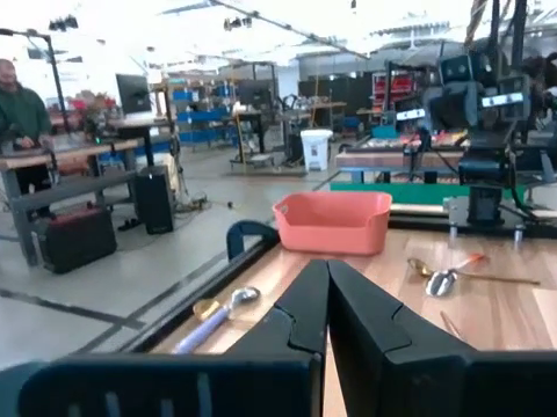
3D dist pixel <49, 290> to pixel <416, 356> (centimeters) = 312.7
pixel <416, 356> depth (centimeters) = 5.4
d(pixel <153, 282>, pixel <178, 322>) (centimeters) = 236.3
